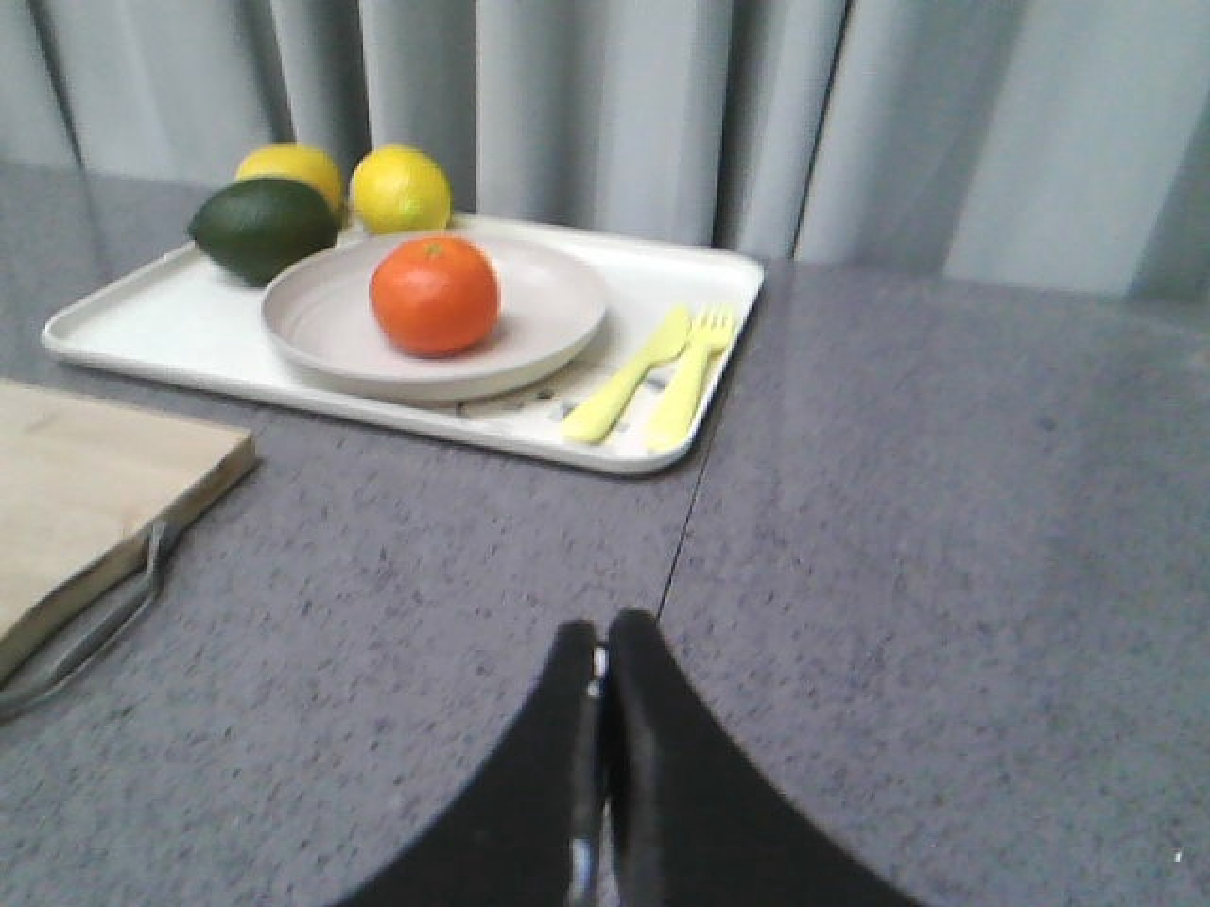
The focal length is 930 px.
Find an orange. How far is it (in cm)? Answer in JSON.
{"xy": [435, 291], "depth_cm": 49.4}
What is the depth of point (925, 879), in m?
0.275
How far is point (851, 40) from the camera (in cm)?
60.1
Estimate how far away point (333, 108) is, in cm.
74.2
